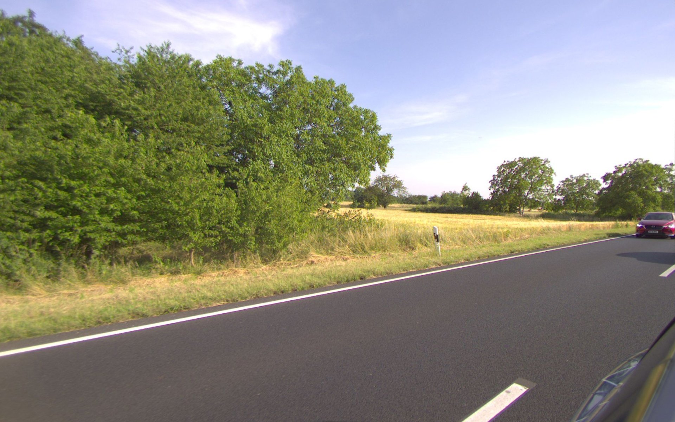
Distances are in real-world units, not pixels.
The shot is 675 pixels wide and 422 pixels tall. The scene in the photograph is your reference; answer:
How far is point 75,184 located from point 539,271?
38.9 ft

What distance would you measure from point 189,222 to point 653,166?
60.2m

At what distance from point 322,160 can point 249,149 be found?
14.7 ft

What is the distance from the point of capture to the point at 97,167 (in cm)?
947

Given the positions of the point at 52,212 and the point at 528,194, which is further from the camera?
the point at 528,194

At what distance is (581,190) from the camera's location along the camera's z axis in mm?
62849

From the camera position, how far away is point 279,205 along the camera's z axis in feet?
36.2

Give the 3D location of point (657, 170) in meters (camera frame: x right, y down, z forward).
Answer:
(43.44, -4.72, 46.71)

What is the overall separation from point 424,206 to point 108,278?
7004cm

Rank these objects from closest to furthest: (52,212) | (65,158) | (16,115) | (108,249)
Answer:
(52,212) → (65,158) → (108,249) → (16,115)

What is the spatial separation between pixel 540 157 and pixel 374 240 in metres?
60.1

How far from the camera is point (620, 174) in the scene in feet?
173

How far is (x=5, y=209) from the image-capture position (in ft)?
27.3

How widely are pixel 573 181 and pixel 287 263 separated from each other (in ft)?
234

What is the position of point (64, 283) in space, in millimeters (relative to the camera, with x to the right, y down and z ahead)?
(-6336, 1733, 8227)

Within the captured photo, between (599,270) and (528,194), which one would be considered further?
(528,194)

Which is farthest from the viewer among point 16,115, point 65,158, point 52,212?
point 16,115

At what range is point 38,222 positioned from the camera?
8938mm

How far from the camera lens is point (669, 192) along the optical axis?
48.3m

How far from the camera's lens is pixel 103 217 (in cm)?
898

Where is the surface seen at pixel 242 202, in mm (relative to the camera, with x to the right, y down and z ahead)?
(-2820, -147, 10913)

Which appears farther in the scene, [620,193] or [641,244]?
[620,193]

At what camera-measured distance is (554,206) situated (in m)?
63.1
